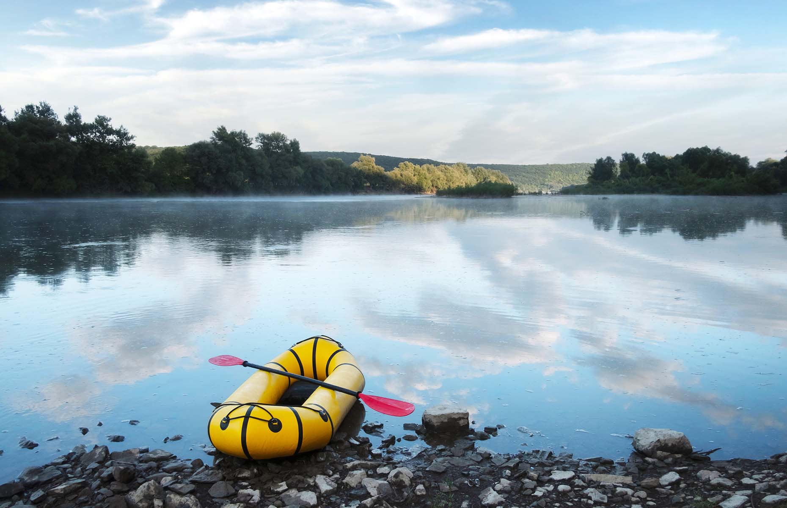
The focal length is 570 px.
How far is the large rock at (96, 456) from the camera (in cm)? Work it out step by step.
Opposite edges: (79, 459), (109, 452)
True span ≈ 23.4 cm
Apparent span = √((109 − 79)² + (459 − 452)²) = 31 px
Depth = focal length × true span ÷ apparent span = 570 × 23.4 ÷ 31 = 430.3 cm
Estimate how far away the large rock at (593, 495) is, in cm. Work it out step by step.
Opposite edges: (584, 489), (607, 502)
True span ≈ 17.3 cm
Apparent span = √((607 − 584)² + (502 − 489)²) = 26 px
Depth = focal length × true span ÷ apparent span = 570 × 17.3 ÷ 26 = 379.3 cm
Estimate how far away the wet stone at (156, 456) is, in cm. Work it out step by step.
Opposite edges: (139, 457), (174, 455)
True span ≈ 27.2 cm
Apparent span = √((174 − 139)² + (457 − 455)²) = 35 px
Depth = focal length × true span ÷ apparent span = 570 × 27.2 ÷ 35 = 443.0 cm
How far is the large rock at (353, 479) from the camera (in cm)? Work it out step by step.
Opposite edges: (363, 470), (349, 486)
True span ≈ 15.7 cm
Apparent span = √((363 − 349)² + (486 − 470)²) = 21 px
Depth = focal length × true span ÷ apparent span = 570 × 15.7 ÷ 21 = 426.1 cm
